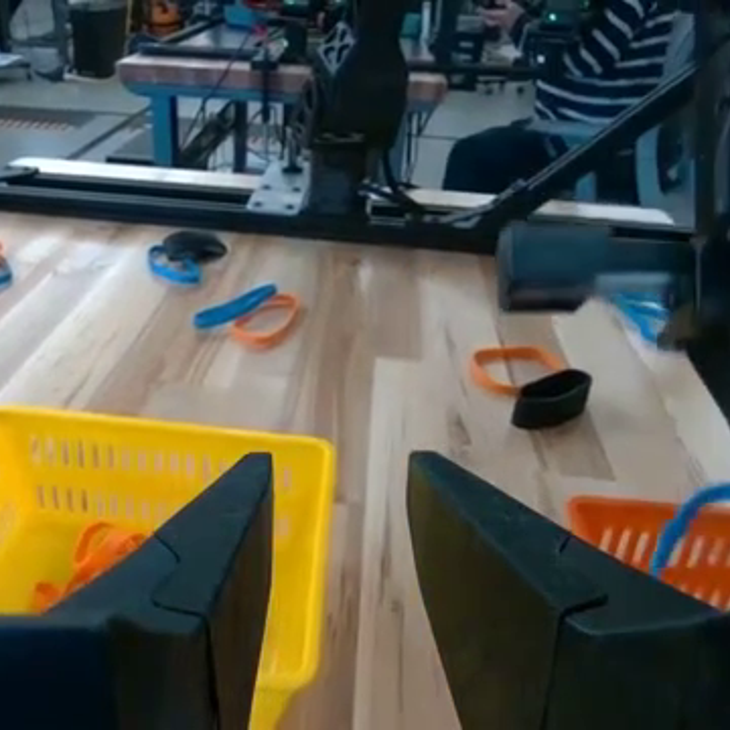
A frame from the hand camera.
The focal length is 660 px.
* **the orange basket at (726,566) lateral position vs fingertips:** 162 mm right
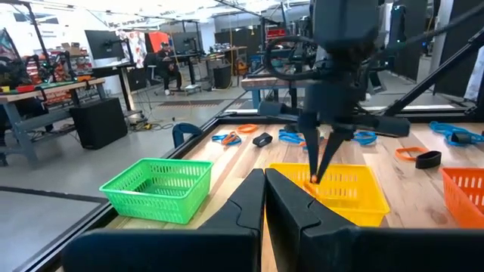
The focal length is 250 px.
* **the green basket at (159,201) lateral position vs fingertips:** 135 mm left
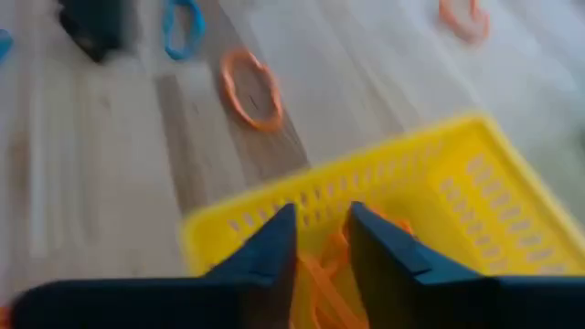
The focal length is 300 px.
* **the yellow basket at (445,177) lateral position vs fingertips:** 75 mm right
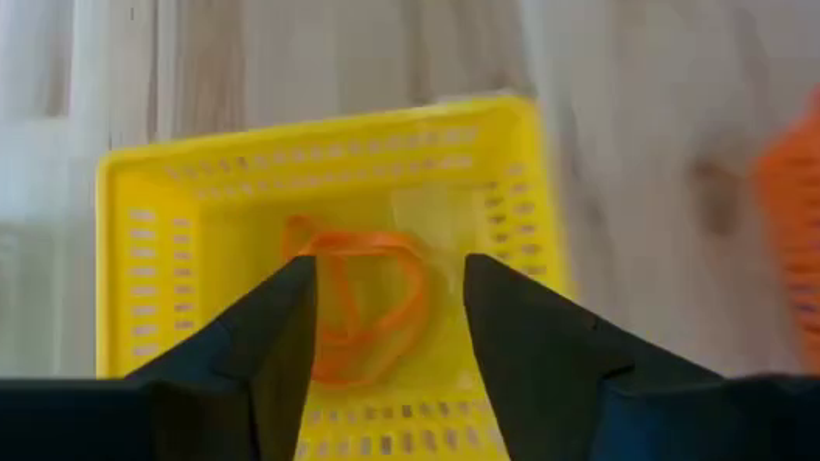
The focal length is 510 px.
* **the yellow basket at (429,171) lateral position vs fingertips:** 21 mm right
